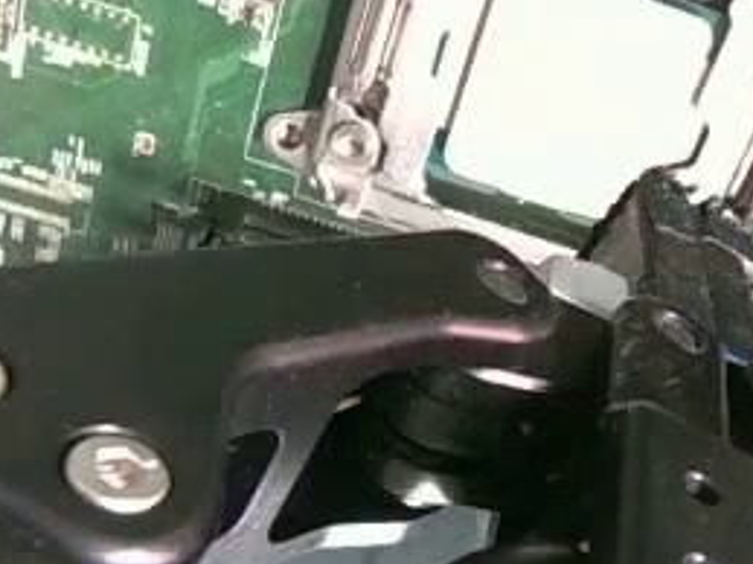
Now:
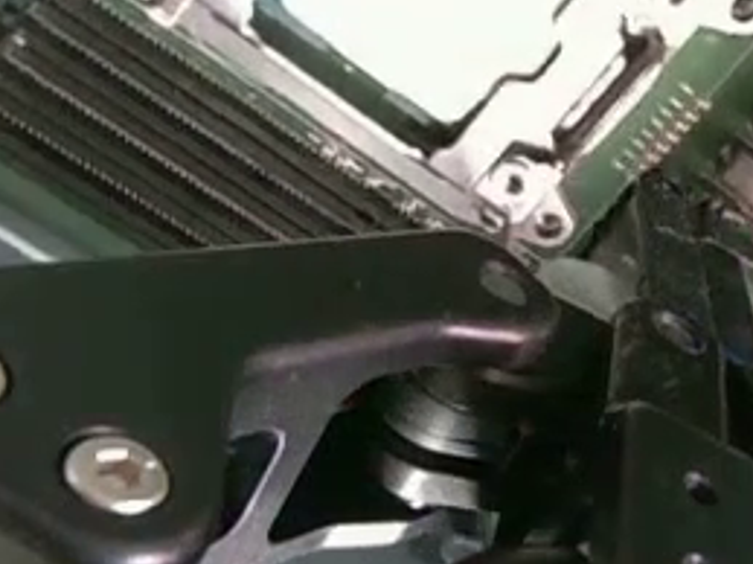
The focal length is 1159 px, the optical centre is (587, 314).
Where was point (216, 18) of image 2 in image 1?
[396, 197]
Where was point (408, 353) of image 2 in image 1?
on the gripper
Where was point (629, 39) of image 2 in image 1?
out of view
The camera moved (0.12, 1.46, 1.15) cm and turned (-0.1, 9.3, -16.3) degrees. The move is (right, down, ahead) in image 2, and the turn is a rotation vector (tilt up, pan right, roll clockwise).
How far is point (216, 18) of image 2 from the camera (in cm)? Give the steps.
Same point in image 1: (396, 197)
Lens distortion: small
With the camera's turn undone = (396, 197) rotated by (0.1, -9.3, 16.3) degrees = (242, 112)
Parallax in y = 112 - 18 = 94 px
Pixels from centre = 112 - 314 = -202 px
Depth = (focal length * move down - pixels from centre * move ahead) / parallax = (1159 * 1.46 - (-202) * 1.15) / 94 = (1692.14 - (-232.3)) / 94 = 1924.44 / 94 = 20.5 cm
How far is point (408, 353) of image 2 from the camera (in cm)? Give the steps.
Same point in image 1: it moves with the camera, so can't triangulate
Estimated depth ≈ 9.9 cm
